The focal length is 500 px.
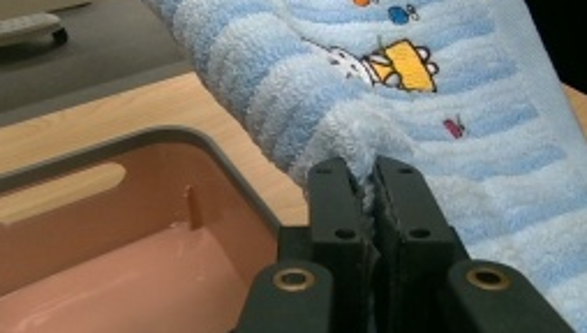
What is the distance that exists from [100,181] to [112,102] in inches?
4.70

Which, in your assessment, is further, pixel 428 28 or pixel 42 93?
pixel 42 93

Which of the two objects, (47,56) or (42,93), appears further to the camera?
(47,56)

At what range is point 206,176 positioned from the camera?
1.124 ft

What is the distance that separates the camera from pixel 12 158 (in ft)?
1.49

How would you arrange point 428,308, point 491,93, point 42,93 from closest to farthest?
1. point 428,308
2. point 491,93
3. point 42,93

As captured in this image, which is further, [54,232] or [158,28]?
[158,28]

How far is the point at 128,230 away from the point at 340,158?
28.2cm

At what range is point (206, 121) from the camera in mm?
497

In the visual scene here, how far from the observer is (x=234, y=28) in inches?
5.34

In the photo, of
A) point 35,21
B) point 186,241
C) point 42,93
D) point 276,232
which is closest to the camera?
point 276,232

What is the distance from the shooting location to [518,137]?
178 mm

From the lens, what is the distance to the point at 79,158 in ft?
1.05

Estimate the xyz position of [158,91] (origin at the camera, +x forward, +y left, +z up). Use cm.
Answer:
(53.7, 14.3, 8.0)

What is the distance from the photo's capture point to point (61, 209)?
33.2cm

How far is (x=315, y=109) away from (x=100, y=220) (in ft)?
0.89

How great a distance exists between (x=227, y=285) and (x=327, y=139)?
0.24 meters

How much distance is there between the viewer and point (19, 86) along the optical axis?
1605mm

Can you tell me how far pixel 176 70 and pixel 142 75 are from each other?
11.3 centimetres

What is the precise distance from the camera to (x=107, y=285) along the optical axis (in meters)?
0.34

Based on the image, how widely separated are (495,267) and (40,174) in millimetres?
304

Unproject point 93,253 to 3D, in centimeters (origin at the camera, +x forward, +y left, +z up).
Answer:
(35.8, 14.1, -6.1)

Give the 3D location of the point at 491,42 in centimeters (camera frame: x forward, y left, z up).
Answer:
(19.0, -7.6, 4.7)
